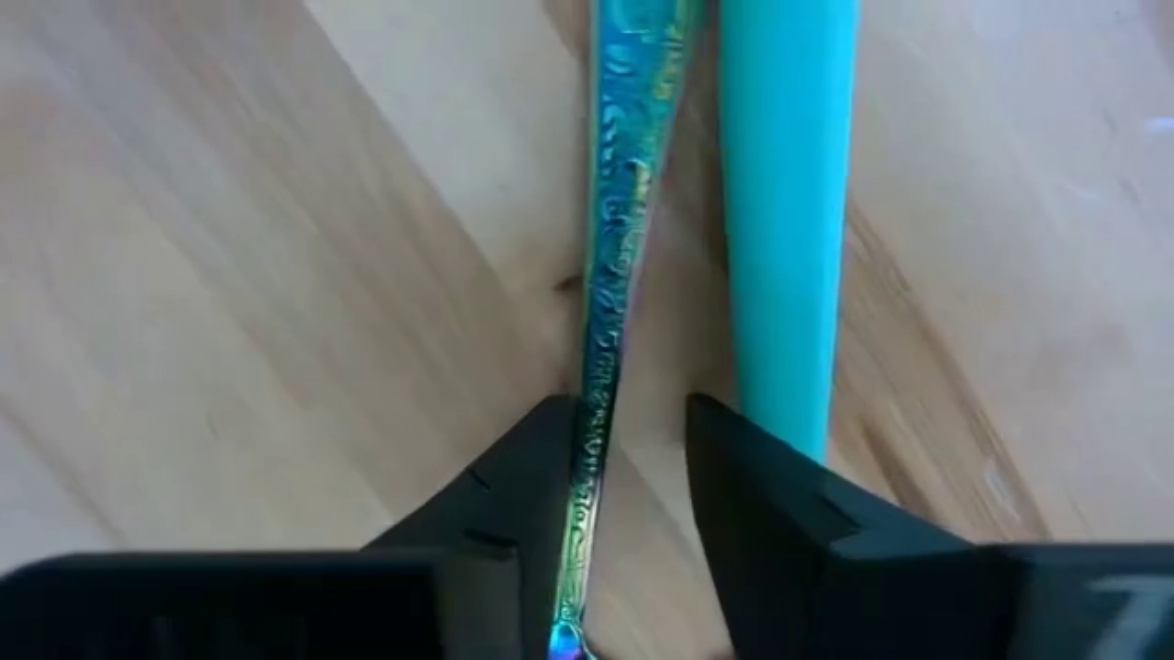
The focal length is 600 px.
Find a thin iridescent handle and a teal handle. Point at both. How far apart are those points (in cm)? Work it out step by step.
Thin iridescent handle: at (642, 28), depth: about 8.6 cm
Teal handle: at (789, 37), depth: about 7.6 cm
Offset across the image: about 1.9 cm
Depth offset = 8.6 - 7.6 = 1.0 cm
Straight-line distance = sqrt(offset across the image^2 + depth offset^2) = sqrt(1.9^2 + 1.0^2) = 2.1 cm
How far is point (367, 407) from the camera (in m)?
0.103
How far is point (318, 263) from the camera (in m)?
0.097
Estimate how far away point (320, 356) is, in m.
0.101
